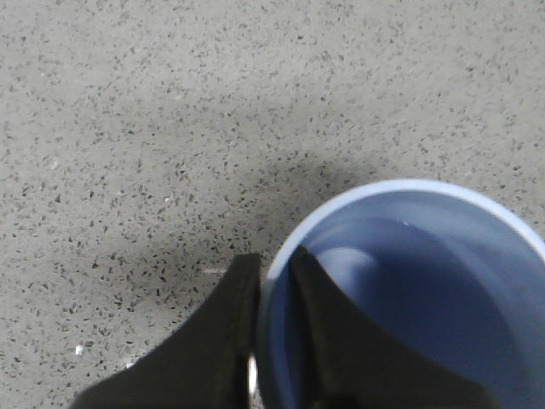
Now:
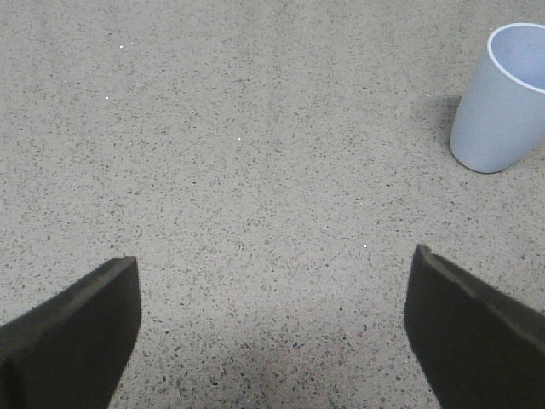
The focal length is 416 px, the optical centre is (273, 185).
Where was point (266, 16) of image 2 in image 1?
out of view
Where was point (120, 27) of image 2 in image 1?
out of view
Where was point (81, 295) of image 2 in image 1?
on the gripper
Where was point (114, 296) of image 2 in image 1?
on the gripper
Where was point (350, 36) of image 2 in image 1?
out of view
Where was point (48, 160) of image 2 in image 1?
out of view
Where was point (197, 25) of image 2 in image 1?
out of view
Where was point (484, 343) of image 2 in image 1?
on the gripper
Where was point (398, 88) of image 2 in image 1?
out of view
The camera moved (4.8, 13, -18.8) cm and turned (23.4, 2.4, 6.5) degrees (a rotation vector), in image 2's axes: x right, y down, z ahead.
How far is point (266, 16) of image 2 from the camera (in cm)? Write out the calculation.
Same point in image 1: out of view, so can't triangulate
Depth by eye ≈ 47.8 cm
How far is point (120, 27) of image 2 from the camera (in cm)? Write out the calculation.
Same point in image 1: out of view, so can't triangulate
Depth by eye ≈ 45.6 cm
